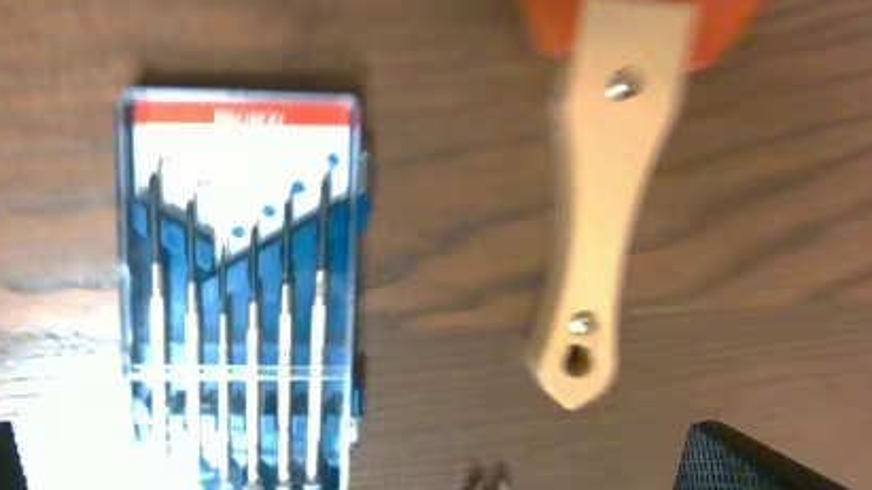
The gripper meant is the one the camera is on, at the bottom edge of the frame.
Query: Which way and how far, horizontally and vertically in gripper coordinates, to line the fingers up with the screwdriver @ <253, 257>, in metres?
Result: 0.029 to the left, 0.028 down
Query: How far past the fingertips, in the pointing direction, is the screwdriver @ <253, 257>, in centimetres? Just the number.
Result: 12.1
